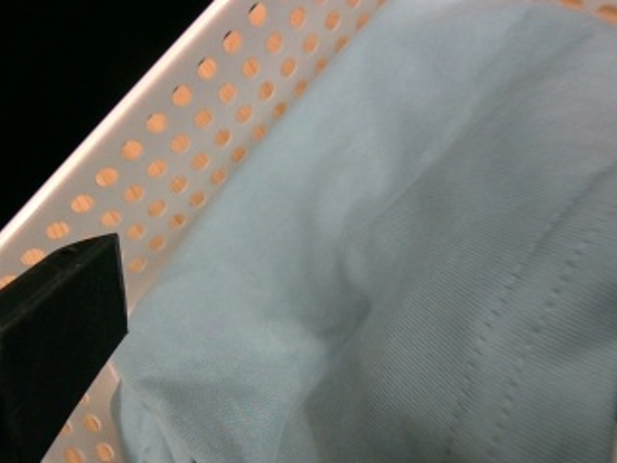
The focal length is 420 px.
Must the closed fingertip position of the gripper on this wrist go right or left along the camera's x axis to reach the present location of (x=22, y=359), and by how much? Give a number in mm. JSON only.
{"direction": "left", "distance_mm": 44}

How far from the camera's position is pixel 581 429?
0.068 m

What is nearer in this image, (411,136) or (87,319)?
(87,319)

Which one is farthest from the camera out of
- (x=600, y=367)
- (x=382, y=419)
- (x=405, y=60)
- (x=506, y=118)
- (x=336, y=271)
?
(x=405, y=60)

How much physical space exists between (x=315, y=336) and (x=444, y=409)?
0.082 m

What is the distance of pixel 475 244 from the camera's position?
94 mm

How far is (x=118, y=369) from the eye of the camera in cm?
17.6

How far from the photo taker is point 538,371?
2.86 inches

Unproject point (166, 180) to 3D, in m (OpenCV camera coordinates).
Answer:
(-0.065, -0.023, 0.187)

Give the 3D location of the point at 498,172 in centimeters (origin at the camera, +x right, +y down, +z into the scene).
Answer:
(4.6, -1.4, 10.4)

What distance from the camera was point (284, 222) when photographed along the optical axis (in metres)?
0.182

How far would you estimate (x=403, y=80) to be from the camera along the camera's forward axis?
18.4 cm

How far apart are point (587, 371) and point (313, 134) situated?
0.146 metres

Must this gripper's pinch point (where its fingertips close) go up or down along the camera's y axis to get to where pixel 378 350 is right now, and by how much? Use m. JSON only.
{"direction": "down", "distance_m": 0.019}

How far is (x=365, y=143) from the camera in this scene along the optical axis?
18.1cm

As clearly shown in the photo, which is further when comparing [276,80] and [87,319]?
[276,80]

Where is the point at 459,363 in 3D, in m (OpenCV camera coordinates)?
(0.029, 0.025, 0.082)

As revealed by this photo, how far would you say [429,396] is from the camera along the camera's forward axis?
0.084 meters

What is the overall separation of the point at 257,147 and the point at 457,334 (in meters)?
0.144

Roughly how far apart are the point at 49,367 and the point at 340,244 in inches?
4.61

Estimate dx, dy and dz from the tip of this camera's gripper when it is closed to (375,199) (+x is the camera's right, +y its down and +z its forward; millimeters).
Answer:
(24, -21, 56)

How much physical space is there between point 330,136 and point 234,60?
0.052 m

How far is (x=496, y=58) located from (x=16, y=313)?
180 mm

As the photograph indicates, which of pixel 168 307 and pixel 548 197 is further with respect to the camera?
pixel 168 307

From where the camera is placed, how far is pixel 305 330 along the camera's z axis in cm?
16.2

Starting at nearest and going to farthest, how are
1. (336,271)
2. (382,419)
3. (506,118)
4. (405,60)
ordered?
(382,419) → (506,118) → (336,271) → (405,60)

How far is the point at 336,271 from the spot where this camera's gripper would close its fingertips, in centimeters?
5.2
